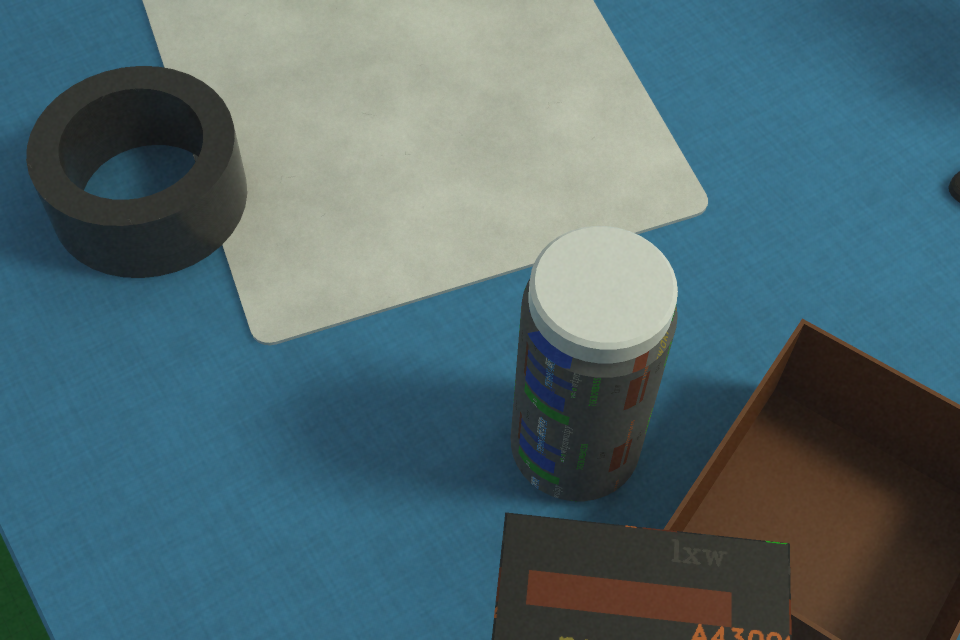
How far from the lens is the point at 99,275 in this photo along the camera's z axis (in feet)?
2.26

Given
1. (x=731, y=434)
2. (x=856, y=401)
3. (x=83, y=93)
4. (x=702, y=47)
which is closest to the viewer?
(x=731, y=434)

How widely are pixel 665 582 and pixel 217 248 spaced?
1.217 ft

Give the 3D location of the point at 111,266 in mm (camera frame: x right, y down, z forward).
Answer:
(-197, -29, 678)

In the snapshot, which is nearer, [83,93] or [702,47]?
[83,93]

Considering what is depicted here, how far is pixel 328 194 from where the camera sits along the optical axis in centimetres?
71.7

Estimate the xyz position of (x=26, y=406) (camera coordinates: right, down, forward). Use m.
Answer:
(-0.232, 0.044, 0.646)

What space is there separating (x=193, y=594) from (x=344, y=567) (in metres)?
0.07

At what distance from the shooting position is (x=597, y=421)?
545 mm

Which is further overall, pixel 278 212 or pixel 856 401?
pixel 278 212

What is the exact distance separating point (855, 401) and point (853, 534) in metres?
0.06

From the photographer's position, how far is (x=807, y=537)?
2.009 feet

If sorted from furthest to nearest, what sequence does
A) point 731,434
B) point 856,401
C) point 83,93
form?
point 83,93 > point 856,401 > point 731,434

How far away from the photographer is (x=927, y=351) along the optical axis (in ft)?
2.21

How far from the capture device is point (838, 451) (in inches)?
25.07

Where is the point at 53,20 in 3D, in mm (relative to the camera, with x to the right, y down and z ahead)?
(-265, -186, 788)

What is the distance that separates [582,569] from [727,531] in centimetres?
21.8

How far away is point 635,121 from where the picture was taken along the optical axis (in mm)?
749

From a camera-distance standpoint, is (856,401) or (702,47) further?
(702,47)

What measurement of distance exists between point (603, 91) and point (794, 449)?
252 mm

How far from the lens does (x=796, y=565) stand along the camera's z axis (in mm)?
605

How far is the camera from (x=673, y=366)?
0.67 m
